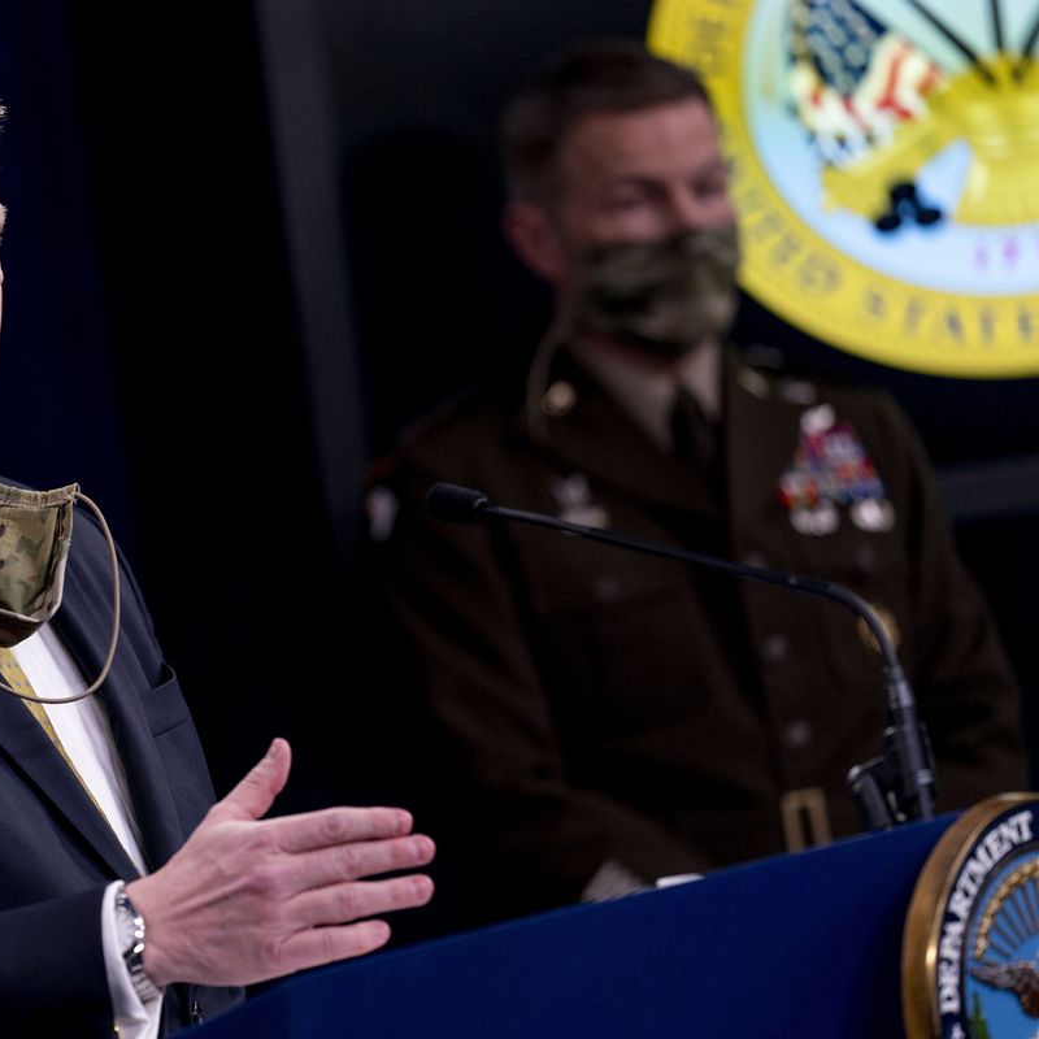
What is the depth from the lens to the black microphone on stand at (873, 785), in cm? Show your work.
Edge pixels: (440, 483), (913, 821)
Physical size across the line of sight ≈ 33.8 cm
Size in the image = sqrt((913 - 440)^2 + (821 - 483)^2) = 581 px
Focal length ≈ 7540 px
Distance from the camera = focal length * physical size / size in the image = 7540 * 33.8 / 581 = 438.6 cm
